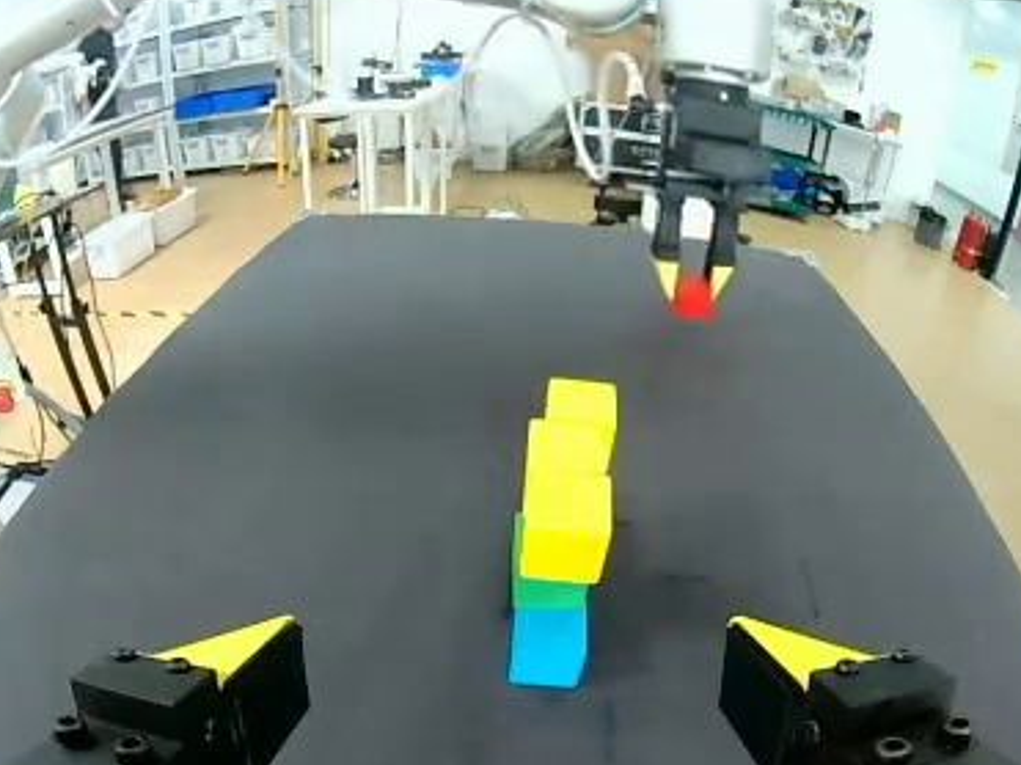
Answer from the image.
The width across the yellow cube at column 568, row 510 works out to 3.1 cm.
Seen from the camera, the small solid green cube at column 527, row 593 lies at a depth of 23.2 cm.
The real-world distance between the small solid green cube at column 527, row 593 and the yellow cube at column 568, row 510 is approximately 5.1 cm.
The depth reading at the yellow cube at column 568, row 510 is 20.4 cm.
